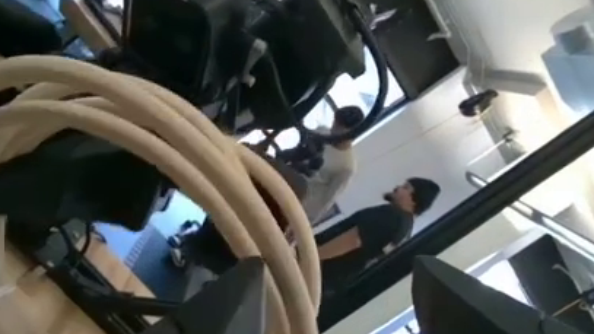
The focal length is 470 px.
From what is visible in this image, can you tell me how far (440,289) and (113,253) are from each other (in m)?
0.81

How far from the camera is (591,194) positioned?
3.93m

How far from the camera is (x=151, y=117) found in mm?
125

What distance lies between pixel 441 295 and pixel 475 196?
64.3 cm

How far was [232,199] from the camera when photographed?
0.407ft

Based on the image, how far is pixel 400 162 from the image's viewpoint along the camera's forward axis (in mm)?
4740

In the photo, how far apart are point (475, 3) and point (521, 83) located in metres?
0.78

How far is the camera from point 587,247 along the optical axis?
3232 mm

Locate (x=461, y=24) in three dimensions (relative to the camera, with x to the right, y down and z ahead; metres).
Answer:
(1.507, -1.303, 4.396)

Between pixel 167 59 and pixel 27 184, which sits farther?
pixel 167 59

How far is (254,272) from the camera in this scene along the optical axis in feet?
0.31

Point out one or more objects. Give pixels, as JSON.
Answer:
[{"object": "coil", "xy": [121, 150]}]

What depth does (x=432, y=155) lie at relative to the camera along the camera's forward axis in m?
4.75

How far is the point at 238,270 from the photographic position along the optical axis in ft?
0.31

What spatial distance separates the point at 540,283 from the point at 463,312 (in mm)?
5715

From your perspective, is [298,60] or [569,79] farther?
[569,79]

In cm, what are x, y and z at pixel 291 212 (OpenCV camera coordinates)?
(-0.2, 1.5, 15.0)

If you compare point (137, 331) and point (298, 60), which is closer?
point (298, 60)
